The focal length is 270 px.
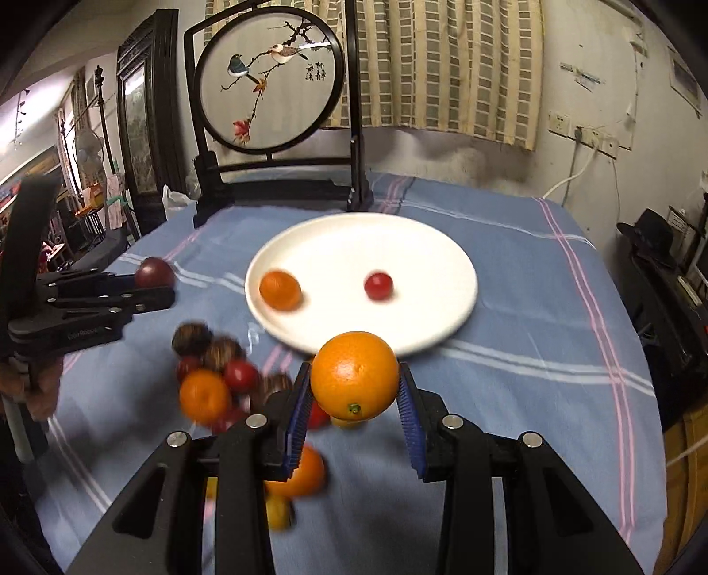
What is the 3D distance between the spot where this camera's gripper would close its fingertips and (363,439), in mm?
90

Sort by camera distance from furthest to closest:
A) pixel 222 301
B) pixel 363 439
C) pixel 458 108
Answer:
pixel 458 108 → pixel 222 301 → pixel 363 439

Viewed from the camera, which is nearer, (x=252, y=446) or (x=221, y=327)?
(x=252, y=446)

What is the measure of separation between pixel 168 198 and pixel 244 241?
103.6cm

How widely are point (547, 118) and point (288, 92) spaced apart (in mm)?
949

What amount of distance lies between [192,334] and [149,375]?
74mm

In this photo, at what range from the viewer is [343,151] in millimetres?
1035

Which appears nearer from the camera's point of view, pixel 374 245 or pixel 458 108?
pixel 374 245

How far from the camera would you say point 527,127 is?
2.060ft

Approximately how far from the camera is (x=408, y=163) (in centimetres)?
101.0

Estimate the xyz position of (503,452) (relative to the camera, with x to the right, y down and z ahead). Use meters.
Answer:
(0.043, 0.044, 0.062)

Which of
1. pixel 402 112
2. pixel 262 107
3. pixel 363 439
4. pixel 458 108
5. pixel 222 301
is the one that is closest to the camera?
pixel 363 439

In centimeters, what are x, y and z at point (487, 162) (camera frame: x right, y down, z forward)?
(51.8, -54.4, 88.1)

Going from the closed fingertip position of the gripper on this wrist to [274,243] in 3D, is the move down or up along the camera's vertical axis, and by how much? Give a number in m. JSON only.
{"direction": "up", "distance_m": 0.112}

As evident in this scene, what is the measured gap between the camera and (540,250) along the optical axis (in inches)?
14.49

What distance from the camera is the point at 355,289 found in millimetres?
310

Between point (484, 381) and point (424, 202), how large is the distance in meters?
0.393

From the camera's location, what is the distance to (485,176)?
0.923 metres

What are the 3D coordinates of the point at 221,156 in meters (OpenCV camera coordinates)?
(-0.751, -0.810, 1.237)

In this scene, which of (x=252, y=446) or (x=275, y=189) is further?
(x=275, y=189)

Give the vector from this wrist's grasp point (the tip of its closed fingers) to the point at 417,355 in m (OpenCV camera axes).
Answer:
(0.056, 0.014, 0.114)

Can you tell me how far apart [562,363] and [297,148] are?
1.247 m

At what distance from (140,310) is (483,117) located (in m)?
0.963

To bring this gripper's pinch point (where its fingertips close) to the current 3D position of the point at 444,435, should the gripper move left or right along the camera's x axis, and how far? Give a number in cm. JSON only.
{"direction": "right", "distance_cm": 2.5}

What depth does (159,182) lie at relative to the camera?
3.884 feet

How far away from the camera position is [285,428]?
7.2 centimetres

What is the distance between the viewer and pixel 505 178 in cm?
88.9
